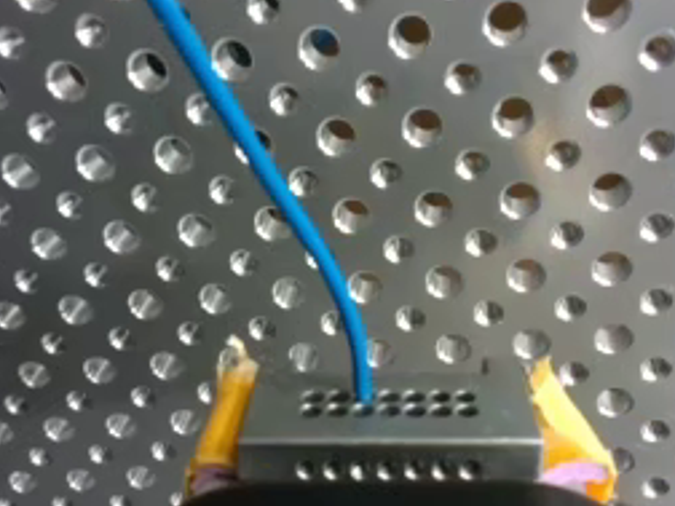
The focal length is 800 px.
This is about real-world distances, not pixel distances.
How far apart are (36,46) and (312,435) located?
0.12 meters

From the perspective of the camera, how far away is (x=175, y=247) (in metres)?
0.21

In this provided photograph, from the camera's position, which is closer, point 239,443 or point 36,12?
point 239,443

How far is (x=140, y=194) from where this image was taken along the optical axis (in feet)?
0.67

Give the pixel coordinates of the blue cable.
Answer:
[247, 151]

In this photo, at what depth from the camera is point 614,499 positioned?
22.4cm

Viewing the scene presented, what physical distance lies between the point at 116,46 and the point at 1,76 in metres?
0.03

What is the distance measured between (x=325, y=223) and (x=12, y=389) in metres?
0.11

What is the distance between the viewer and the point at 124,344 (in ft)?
0.74

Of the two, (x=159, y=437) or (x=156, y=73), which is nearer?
(x=156, y=73)

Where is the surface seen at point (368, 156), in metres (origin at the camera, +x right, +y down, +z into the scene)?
(0.007, -0.022, 0.187)

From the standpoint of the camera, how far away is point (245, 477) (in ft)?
0.36

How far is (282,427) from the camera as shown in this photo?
0.365ft

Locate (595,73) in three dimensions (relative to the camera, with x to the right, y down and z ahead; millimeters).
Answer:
(55, -38, 170)

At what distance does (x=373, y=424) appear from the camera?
0.11 m

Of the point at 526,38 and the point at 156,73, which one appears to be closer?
the point at 526,38

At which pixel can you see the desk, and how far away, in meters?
(673, 140), 0.174 meters

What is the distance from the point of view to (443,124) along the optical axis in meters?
0.18

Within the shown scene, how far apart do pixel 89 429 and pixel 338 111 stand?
12.7 cm

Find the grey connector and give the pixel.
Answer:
[381,408]
